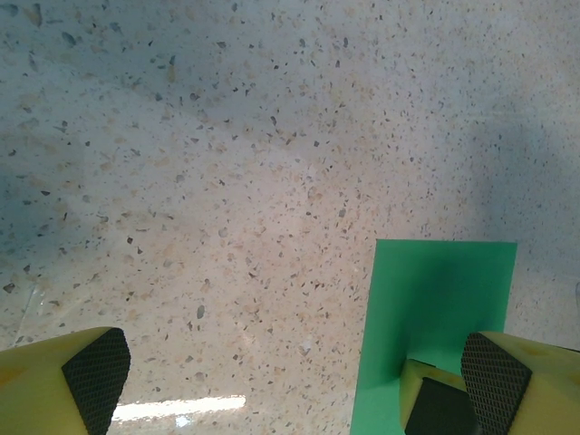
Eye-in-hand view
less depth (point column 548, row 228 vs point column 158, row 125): point column 158, row 125
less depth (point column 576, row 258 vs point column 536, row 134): point column 536, row 134
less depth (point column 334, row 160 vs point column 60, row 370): point column 60, row 370
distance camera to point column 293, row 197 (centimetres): 16.5
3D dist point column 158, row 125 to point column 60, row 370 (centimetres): 8.6
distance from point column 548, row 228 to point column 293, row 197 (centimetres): 32.1
